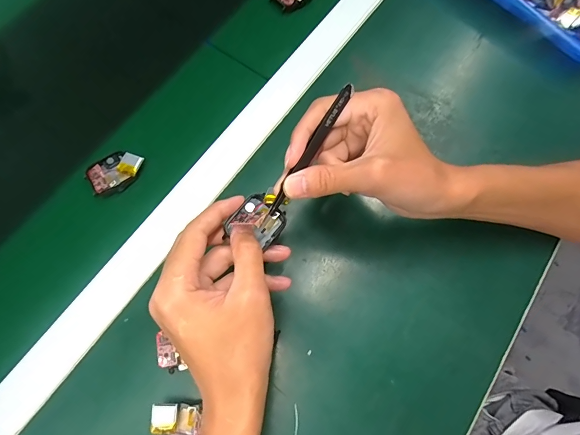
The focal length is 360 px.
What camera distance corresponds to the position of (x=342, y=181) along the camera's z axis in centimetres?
24.5

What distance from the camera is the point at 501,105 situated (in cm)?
40.1

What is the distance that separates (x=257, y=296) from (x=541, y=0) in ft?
1.572

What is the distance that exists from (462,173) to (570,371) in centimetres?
104.9

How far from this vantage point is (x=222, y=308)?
22.9cm

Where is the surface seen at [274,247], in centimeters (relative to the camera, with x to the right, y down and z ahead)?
(-1.2, 2.4, 28.6)

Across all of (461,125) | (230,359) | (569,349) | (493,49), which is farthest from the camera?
(569,349)

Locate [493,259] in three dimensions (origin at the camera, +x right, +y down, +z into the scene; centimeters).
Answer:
(19.0, 3.9, 33.5)

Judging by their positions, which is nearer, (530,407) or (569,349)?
(530,407)

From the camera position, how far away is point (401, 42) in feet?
1.395

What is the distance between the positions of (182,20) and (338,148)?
976mm

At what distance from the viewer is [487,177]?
0.902 ft

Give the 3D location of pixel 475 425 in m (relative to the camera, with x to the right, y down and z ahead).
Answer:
(0.232, 0.259, 0.448)

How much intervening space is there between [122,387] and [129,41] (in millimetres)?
1021

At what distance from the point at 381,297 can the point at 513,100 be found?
0.275m

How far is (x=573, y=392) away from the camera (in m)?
0.976

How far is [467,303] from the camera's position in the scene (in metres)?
0.330

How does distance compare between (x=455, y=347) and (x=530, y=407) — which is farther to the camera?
(x=530, y=407)

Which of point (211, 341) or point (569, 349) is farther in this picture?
point (569, 349)

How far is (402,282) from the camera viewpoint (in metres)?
0.336

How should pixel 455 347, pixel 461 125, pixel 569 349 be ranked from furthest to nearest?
pixel 569 349 > pixel 461 125 > pixel 455 347

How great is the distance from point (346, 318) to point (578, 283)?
1.031m

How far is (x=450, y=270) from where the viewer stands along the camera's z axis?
33.6cm
